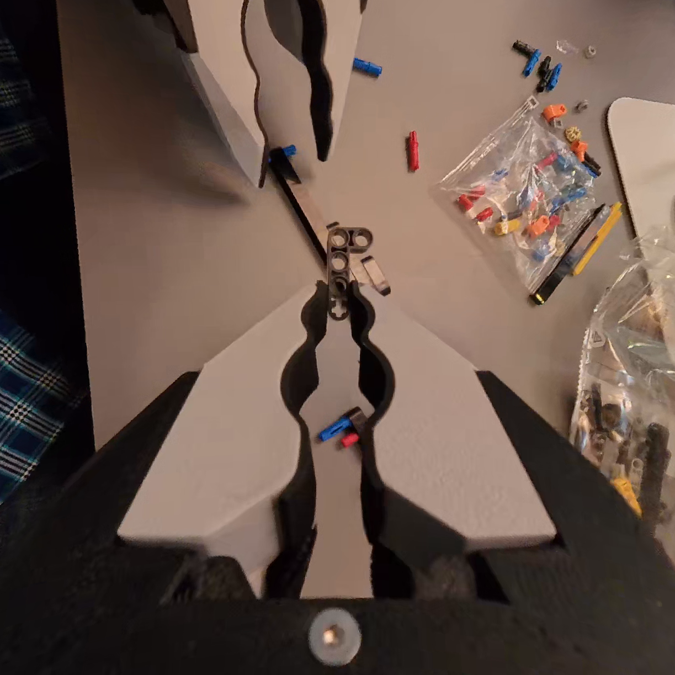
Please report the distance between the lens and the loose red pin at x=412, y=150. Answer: approximately 26.2 centimeters
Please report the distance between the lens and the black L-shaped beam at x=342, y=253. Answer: approximately 14.8 centimeters
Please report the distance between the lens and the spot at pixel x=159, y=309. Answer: approximately 20.2 centimeters
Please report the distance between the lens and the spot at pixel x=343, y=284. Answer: approximately 14.9 centimeters
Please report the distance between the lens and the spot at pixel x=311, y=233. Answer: approximately 23.3 centimeters
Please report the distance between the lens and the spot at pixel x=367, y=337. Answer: approximately 10.6 centimeters
